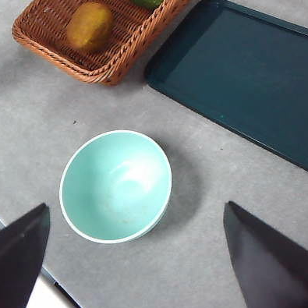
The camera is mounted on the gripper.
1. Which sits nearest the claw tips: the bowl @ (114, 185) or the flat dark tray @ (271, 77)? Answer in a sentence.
I'd say the bowl.
